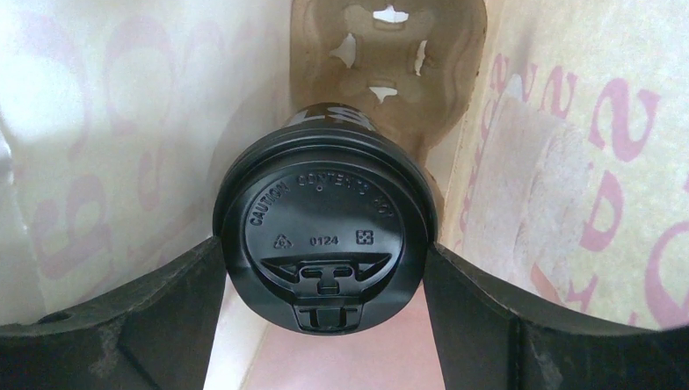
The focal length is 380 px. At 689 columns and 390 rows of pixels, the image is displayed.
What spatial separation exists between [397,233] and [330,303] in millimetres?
38

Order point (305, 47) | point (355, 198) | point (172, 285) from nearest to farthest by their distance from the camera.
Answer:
1. point (172, 285)
2. point (355, 198)
3. point (305, 47)

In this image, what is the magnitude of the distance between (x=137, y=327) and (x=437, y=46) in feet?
0.629

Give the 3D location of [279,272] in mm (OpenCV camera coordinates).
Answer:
(-24, 29, 140)

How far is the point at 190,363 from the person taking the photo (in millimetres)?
106

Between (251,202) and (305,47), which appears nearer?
(251,202)

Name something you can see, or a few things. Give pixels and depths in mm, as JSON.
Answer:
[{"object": "bagged carrier", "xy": [387, 58], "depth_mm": 210}]

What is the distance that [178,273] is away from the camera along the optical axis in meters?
0.102

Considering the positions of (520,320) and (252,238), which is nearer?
(520,320)

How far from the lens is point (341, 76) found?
21.5cm

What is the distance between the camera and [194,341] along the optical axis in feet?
0.357

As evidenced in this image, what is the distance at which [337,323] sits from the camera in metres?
0.147

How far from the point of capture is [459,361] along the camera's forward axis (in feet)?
0.346

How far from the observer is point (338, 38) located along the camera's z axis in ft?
0.680

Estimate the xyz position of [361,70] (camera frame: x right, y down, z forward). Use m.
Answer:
(0.009, -0.069, 0.213)

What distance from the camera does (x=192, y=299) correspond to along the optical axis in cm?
10.8

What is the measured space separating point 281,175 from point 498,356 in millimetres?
82
